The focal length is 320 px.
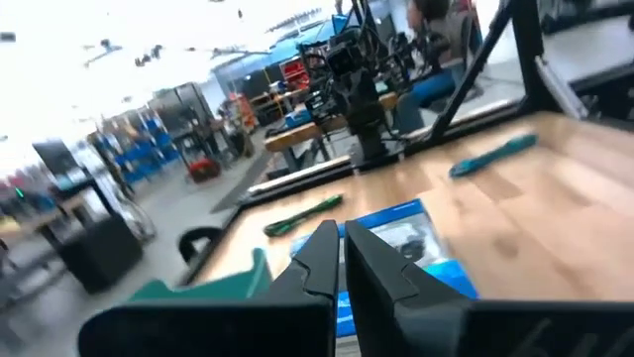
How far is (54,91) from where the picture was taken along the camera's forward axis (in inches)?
165.06

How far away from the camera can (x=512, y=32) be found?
63.0 centimetres

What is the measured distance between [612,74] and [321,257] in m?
0.86

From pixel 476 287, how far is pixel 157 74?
542.0 cm

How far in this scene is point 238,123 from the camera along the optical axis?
5325 mm

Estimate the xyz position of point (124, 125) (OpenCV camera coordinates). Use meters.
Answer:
(-2.968, -0.845, 4.849)

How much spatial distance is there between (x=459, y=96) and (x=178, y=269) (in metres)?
2.76

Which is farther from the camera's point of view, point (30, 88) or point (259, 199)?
point (30, 88)

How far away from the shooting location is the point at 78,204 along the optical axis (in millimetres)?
3519

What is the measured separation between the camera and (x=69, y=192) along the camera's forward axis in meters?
3.55

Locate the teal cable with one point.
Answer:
(492, 157)

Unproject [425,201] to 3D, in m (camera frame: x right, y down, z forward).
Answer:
(0.170, 0.033, 0.513)

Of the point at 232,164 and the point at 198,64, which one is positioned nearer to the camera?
the point at 198,64

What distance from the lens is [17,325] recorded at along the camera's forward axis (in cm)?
296.8

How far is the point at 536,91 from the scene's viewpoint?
65.4 cm

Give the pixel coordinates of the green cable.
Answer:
[304,215]

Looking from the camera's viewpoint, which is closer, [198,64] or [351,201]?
[351,201]

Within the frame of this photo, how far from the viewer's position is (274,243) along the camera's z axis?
0.58 metres

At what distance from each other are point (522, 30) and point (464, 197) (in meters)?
0.39
